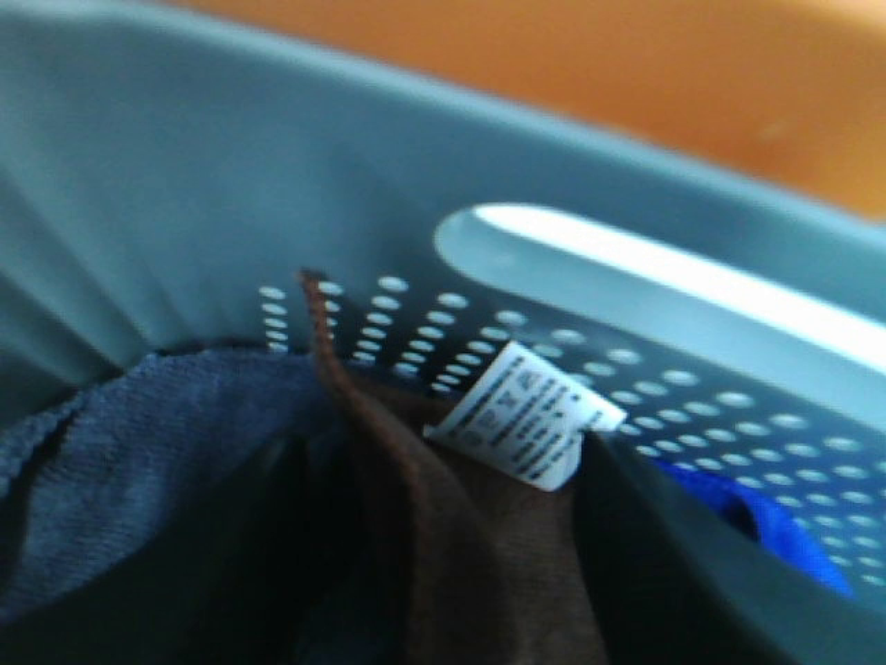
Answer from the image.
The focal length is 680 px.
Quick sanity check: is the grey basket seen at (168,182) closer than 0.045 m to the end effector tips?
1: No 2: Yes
1
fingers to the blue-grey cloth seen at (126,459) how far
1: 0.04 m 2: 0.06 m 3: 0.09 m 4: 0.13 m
2
